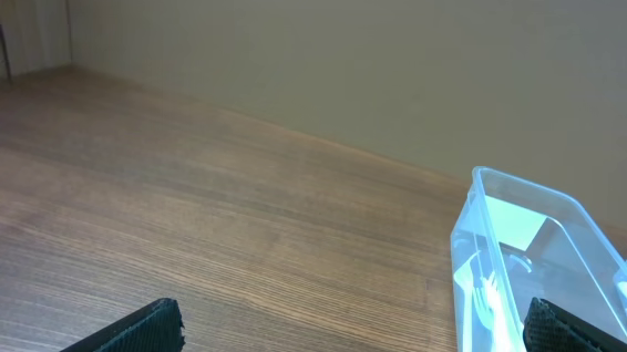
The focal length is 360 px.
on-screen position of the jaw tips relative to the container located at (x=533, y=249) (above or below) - below
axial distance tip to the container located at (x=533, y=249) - 314 millimeters
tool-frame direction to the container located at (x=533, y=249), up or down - down
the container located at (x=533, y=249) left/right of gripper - right
